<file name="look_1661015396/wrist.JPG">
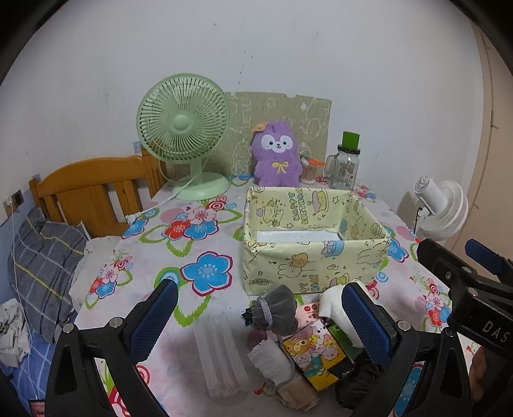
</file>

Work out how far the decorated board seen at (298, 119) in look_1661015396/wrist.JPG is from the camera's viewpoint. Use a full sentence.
Measured from the camera, the decorated board seen at (298, 119) in look_1661015396/wrist.JPG is 22.5 in away.
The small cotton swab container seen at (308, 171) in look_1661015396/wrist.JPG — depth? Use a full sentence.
Looking through the camera, the small cotton swab container seen at (308, 171) in look_1661015396/wrist.JPG is about 23.3 in away.
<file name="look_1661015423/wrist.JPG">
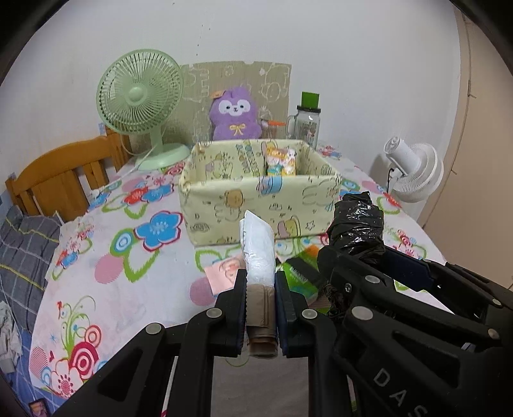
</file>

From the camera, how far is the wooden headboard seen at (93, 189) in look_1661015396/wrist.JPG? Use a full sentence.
Seen from the camera, the wooden headboard seen at (93, 189) in look_1661015396/wrist.JPG lies at a depth of 23.7 in.
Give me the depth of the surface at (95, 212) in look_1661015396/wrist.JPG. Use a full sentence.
The z-distance from the camera to the surface at (95, 212) in look_1661015396/wrist.JPG is 26.0 in.
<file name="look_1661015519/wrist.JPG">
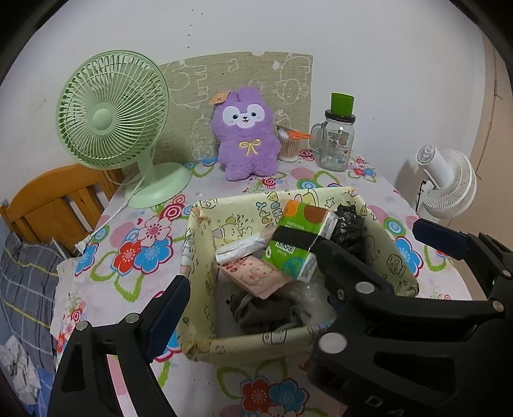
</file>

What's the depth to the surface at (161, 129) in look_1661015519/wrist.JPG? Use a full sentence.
The camera's distance to the surface at (161, 129) in look_1661015519/wrist.JPG comes out to 11.1 in.
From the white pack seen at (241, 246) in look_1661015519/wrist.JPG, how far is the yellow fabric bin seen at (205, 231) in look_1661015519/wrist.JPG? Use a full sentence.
Measured in 3D, the distance from the white pack seen at (241, 246) in look_1661015519/wrist.JPG to the yellow fabric bin seen at (205, 231) in look_1661015519/wrist.JPG is 1.8 in.
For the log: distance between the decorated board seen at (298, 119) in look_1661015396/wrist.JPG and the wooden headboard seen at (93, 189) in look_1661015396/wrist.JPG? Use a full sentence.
The vector from the decorated board seen at (298, 119) in look_1661015396/wrist.JPG to the wooden headboard seen at (93, 189) in look_1661015396/wrist.JPG has a length of 33.4 in.
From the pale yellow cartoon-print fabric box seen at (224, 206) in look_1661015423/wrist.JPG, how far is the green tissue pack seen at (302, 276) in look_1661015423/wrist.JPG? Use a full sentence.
The green tissue pack seen at (302, 276) in look_1661015423/wrist.JPG lies at a distance from the pale yellow cartoon-print fabric box seen at (224, 206) in look_1661015423/wrist.JPG of about 4.5 in.
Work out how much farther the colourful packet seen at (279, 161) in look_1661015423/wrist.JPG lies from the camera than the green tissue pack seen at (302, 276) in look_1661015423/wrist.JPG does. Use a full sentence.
Behind the green tissue pack seen at (302, 276) in look_1661015423/wrist.JPG, at a greater camera distance, sits the colourful packet seen at (279, 161) in look_1661015423/wrist.JPG, by 4.2 in.
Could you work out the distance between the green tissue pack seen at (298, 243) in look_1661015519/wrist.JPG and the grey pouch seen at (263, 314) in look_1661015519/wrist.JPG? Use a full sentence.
The vector from the green tissue pack seen at (298, 243) in look_1661015519/wrist.JPG to the grey pouch seen at (263, 314) in look_1661015519/wrist.JPG has a length of 2.9 in.
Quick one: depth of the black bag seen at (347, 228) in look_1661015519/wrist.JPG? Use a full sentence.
Along the camera's viewing axis, the black bag seen at (347, 228) in look_1661015519/wrist.JPG is 7.2 in out.
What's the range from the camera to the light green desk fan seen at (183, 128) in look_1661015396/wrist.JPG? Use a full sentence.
In camera coordinates, the light green desk fan seen at (183, 128) in look_1661015396/wrist.JPG has a depth of 14.2 in.
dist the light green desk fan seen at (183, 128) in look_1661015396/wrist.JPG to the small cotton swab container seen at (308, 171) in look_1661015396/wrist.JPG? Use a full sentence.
From the light green desk fan seen at (183, 128) in look_1661015396/wrist.JPG to the small cotton swab container seen at (308, 171) in look_1661015396/wrist.JPG it is 15.5 in.
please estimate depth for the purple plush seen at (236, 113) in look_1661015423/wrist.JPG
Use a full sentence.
The estimated depth of the purple plush seen at (236, 113) in look_1661015423/wrist.JPG from the camera is 19.1 in.
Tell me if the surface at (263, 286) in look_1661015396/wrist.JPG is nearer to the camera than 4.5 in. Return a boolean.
False
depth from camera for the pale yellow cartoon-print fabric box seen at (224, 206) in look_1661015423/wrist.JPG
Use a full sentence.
The pale yellow cartoon-print fabric box seen at (224, 206) in look_1661015423/wrist.JPG lies at roughly 8.6 in from the camera.
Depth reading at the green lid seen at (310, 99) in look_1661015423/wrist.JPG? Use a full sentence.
The camera's distance to the green lid seen at (310, 99) in look_1661015423/wrist.JPG comes out to 18.4 in.
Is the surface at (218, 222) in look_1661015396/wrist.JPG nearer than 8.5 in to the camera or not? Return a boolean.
False
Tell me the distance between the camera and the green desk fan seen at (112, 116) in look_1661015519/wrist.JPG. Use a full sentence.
The green desk fan seen at (112, 116) in look_1661015519/wrist.JPG lies at roughly 7.9 in from the camera.
